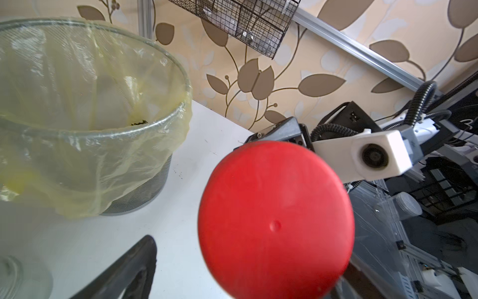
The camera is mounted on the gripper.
<question>To aim at the red lid, where should the TCP go, across and up or down? Answer in millimetres.</question>
<answer>Approximately 15 mm to the right and 31 mm up.</answer>
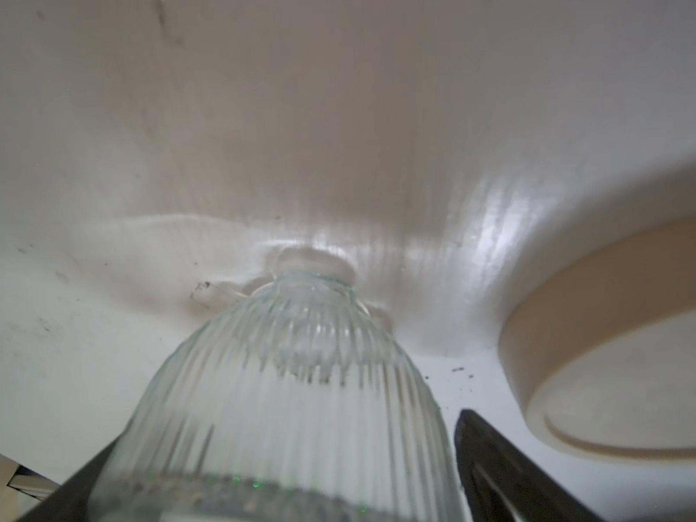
<question>To aim at the beige round lid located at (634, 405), where should the TCP go, across and up or down? Answer in millimetres.</question>
<answer>Approximately 91 mm to the right and 17 mm up.</answer>
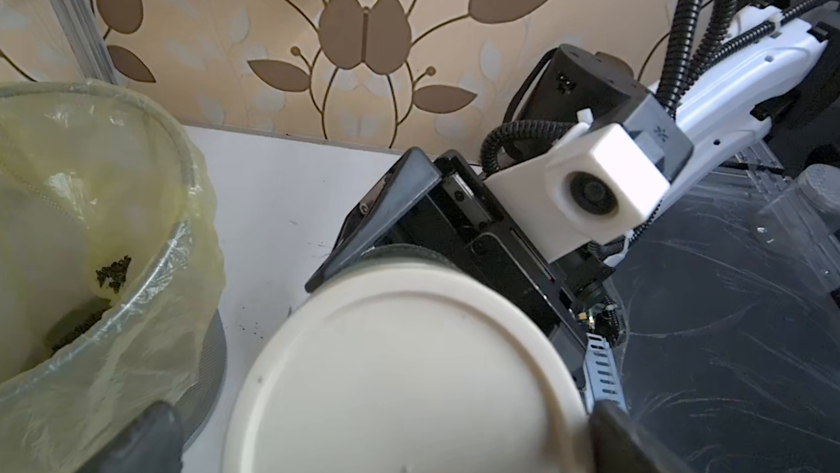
<question>To aim at the round beige lid, where should the TCP go, across and up or down? Answer in millimetres.</question>
<answer>Approximately 5 mm to the right and 0 mm down.</answer>
